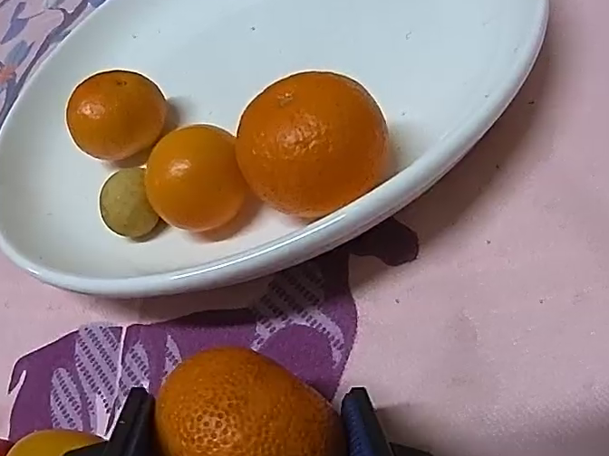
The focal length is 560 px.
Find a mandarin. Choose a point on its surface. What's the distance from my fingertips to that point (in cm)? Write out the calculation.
Where the fingertips would meet: pixel (254, 416), depth ~ 12.9 cm
Mandarin: pixel (314, 134), depth ~ 14.9 cm
Forward = object depth - fingertip depth = 14.9 - 12.9 = 2.0 cm
Right of the fingertips ~ 1.7 cm
Down from the fingertips ~ -7.2 cm
Total distance = sqrt(forward**2 + right**2 + down**2) = sqrt(2.0**2 + 1.7**2 + (-7.2)**2) = 7.7 cm
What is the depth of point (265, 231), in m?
0.181
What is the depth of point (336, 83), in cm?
15.1
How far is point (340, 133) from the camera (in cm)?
14.7
